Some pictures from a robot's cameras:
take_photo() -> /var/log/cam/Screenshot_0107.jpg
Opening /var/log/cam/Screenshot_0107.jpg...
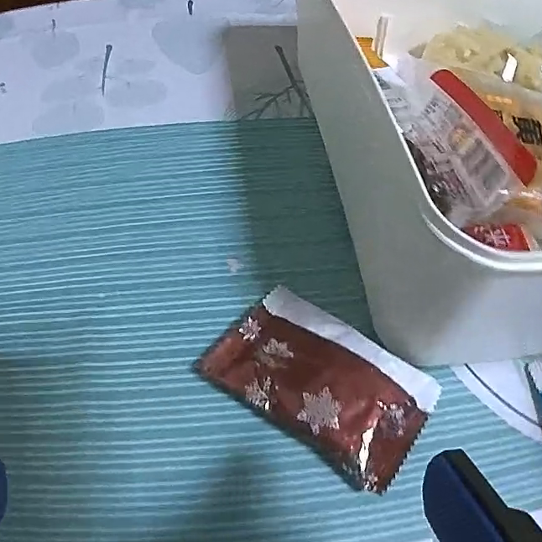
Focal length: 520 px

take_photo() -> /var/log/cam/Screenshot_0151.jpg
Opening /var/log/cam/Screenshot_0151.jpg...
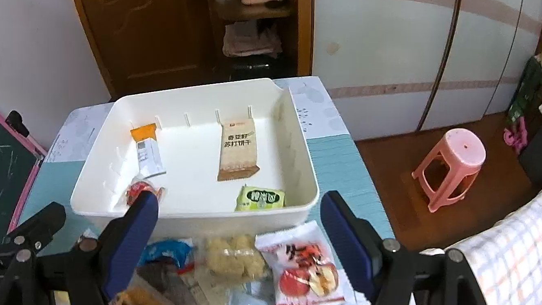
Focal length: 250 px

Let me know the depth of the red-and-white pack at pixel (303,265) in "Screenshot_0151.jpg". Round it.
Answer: ~0.23 meters
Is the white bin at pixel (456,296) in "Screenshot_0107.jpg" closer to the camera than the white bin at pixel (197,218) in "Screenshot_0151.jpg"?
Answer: Yes
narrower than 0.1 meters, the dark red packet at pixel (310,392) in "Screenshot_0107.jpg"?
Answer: Yes
